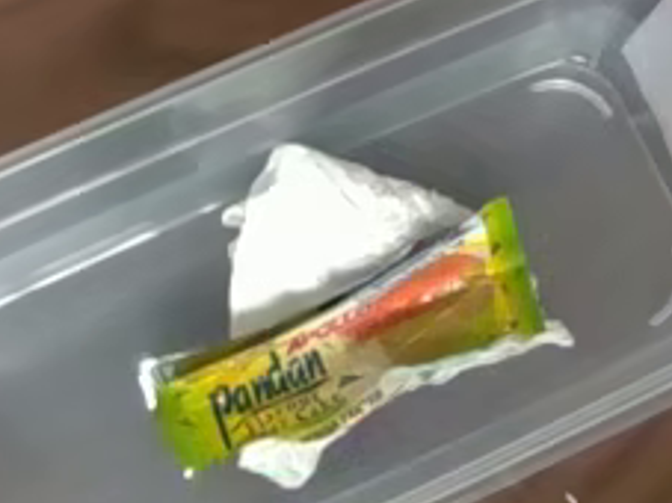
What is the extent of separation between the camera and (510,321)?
31.8cm

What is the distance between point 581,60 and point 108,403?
0.22 m

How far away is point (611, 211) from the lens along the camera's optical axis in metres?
0.36

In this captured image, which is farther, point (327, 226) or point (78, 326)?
point (78, 326)

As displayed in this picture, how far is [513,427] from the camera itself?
34.7 centimetres

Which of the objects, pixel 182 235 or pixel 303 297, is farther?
pixel 182 235

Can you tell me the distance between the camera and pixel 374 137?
36.7 cm

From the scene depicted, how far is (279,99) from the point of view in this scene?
33.0 centimetres

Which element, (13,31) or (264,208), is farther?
(13,31)

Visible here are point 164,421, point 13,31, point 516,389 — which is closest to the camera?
point 164,421

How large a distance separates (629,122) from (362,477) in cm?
16.7

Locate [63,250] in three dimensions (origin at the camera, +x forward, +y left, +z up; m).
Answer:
(0.351, 0.098, 0.000)

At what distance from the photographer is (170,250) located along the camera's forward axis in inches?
14.08

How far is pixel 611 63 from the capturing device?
0.36 m

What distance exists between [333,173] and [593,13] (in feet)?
0.40

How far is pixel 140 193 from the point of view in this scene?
13.55 inches

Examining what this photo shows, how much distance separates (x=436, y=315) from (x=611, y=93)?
12.1 centimetres

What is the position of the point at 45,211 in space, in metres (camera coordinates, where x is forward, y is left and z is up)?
(0.332, 0.099, 0.013)

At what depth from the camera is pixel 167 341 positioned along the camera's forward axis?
35.2 cm

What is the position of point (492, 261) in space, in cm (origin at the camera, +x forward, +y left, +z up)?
(31.7, -5.2, -0.4)

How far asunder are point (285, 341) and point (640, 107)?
0.17 m

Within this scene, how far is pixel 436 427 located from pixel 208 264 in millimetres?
103

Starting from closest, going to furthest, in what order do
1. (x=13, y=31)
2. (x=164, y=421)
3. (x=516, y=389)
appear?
(x=164, y=421) → (x=516, y=389) → (x=13, y=31)
